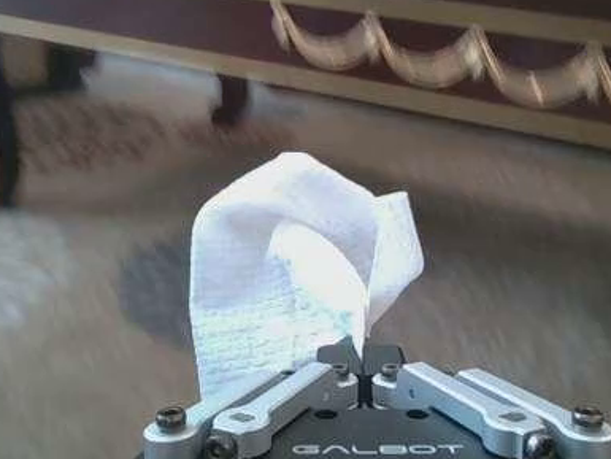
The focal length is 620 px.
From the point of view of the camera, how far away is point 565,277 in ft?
3.300

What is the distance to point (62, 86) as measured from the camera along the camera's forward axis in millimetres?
1789

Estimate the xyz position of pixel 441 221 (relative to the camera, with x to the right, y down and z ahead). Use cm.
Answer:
(26.0, -1.6, 117.8)

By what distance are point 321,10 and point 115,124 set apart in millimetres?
1041

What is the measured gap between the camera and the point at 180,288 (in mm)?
895

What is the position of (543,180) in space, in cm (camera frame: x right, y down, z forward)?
(57.2, -11.8, 147.1)

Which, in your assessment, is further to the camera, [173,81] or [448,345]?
[173,81]

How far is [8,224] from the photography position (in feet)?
3.369

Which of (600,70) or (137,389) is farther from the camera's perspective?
(137,389)

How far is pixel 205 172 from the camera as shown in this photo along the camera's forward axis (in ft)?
4.335

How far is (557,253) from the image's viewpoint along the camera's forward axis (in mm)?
1090

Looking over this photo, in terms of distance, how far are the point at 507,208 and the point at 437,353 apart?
57.4 cm

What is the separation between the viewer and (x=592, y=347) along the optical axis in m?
0.828

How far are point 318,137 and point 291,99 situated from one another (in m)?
0.405

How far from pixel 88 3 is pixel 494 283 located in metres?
0.711

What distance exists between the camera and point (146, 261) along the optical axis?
3.118 ft

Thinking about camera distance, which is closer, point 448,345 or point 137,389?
point 137,389
